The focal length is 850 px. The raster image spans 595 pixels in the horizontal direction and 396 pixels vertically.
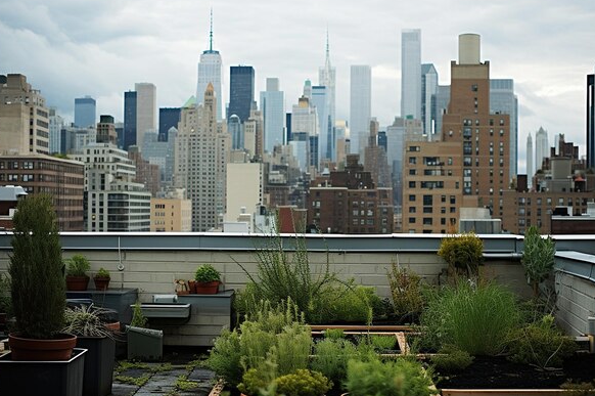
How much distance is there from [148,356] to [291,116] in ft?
225

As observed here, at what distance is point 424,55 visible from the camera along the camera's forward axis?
58.1 meters

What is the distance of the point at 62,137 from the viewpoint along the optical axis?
4304 cm

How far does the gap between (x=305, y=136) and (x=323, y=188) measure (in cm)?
3255

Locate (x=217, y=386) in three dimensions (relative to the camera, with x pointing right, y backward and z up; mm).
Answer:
(-460, -4856, -1078)

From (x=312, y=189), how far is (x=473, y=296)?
3381 centimetres

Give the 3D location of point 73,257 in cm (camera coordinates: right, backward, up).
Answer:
(-214, -808, -56)

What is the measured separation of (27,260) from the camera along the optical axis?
4606mm

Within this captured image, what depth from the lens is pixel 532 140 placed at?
67.5 meters

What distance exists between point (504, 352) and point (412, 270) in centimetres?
238

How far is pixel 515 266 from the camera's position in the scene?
7.85 meters

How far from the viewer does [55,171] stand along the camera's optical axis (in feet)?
97.2

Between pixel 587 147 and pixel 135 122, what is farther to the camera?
pixel 135 122

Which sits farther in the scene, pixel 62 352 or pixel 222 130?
pixel 222 130

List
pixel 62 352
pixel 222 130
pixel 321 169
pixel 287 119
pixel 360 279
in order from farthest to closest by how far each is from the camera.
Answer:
1. pixel 287 119
2. pixel 222 130
3. pixel 321 169
4. pixel 360 279
5. pixel 62 352

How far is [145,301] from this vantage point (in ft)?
26.8

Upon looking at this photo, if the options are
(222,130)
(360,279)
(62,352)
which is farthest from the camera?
(222,130)

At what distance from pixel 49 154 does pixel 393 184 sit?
28200mm

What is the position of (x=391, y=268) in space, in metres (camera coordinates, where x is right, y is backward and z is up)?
(0.89, -8.05, -0.67)

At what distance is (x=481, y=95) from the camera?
239ft

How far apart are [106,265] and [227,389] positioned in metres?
3.73

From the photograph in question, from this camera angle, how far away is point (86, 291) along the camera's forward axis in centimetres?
803

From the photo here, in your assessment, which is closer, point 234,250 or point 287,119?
point 234,250
